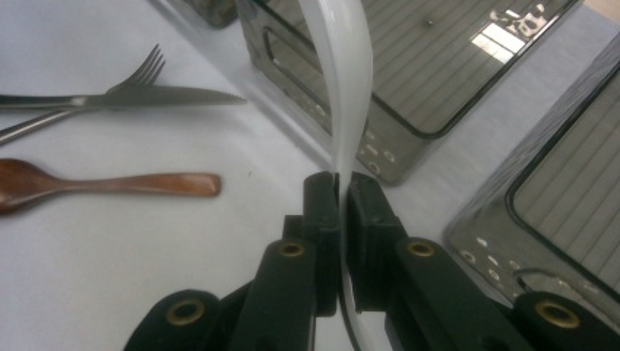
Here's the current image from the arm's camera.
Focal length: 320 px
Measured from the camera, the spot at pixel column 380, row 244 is 74 mm away.
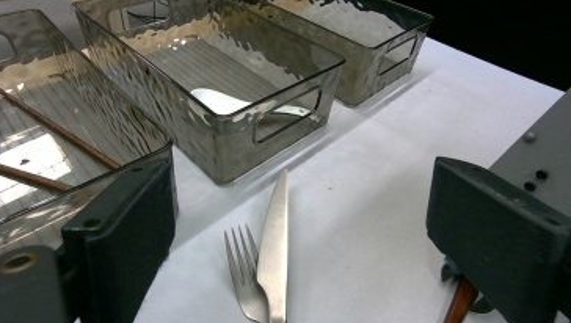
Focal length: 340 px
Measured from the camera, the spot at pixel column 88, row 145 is 298 mm away.
